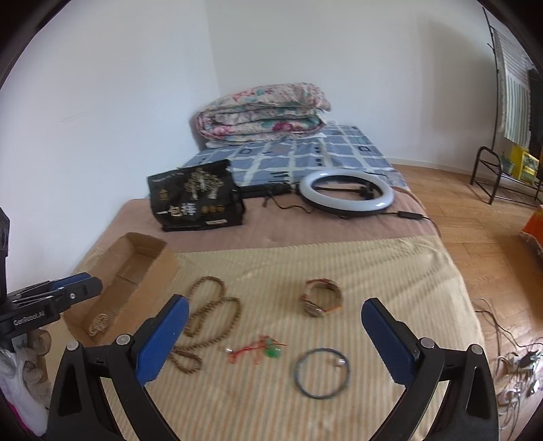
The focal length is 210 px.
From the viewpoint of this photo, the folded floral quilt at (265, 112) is 38.7 in away.
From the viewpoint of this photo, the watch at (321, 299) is 11.9 in away.
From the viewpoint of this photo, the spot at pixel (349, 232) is 16.3 in away.
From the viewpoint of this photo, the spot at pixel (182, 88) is 34.8 in away.
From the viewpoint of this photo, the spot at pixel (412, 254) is 13.1 in away.
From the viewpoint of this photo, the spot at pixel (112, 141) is 21.5 in away.
